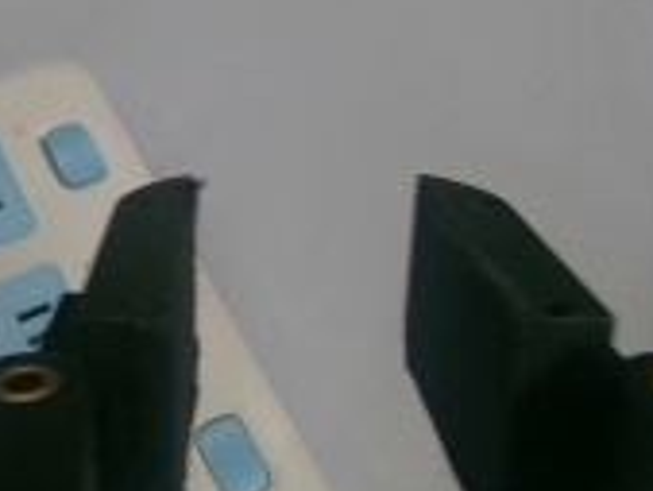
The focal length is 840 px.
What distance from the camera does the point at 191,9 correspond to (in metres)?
0.273

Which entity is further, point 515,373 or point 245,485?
point 245,485

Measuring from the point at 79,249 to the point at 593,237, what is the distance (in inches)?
6.33

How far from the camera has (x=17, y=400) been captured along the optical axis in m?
0.067

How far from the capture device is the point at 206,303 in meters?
0.196

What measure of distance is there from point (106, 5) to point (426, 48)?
110mm

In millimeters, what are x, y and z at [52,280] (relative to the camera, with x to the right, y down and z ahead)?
(-63, 8, 187)

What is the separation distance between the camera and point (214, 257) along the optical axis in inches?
9.22

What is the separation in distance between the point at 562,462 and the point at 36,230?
0.475ft

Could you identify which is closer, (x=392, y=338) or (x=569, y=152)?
(x=392, y=338)

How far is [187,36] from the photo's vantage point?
10.53 inches

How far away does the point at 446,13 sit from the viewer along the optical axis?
0.989ft

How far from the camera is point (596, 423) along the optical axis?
0.261 ft

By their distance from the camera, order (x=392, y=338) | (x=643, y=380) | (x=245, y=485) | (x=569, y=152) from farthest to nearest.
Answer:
1. (x=569, y=152)
2. (x=392, y=338)
3. (x=245, y=485)
4. (x=643, y=380)

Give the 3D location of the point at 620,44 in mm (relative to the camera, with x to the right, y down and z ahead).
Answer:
(106, -74, 316)

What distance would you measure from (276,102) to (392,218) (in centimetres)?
5.2

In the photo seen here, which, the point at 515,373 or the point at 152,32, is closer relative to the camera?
the point at 515,373

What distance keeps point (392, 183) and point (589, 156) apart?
2.82 inches

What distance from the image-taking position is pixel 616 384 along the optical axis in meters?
0.076

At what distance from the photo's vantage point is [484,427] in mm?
85

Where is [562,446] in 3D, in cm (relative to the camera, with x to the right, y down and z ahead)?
(2.1, 1.8, 8.1)

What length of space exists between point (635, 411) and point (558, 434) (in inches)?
0.42

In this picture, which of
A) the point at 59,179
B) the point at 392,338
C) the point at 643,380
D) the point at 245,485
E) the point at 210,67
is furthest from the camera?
the point at 210,67
